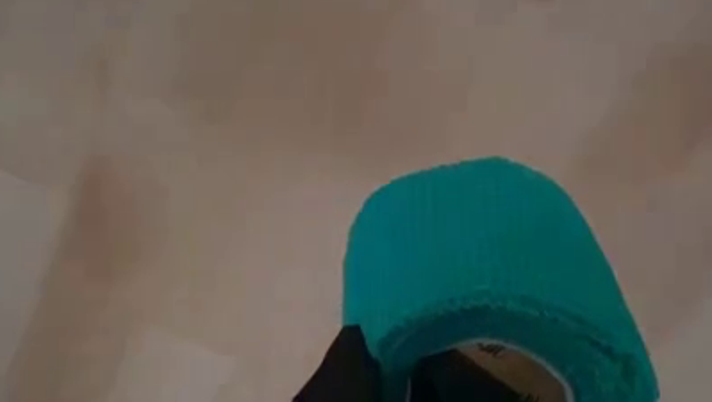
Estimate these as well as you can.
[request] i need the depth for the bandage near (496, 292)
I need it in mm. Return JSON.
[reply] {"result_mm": 88}
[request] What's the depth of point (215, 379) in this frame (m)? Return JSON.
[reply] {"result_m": 0.251}
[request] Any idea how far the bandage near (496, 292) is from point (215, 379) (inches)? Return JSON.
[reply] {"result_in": 7.7}
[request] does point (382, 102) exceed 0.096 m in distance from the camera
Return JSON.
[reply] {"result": true}
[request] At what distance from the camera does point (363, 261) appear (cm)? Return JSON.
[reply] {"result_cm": 10.7}
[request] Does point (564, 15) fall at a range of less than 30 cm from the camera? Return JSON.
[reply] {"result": true}
